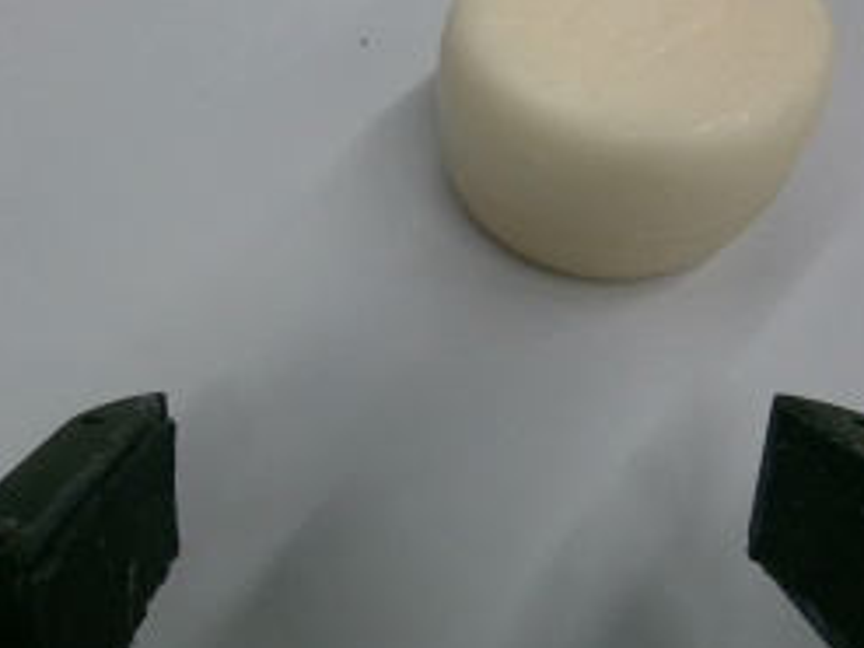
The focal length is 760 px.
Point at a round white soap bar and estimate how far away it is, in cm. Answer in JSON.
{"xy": [631, 78], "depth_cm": 11.7}
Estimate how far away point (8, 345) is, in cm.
14.5
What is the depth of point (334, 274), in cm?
14.9
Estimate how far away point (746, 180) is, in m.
0.119
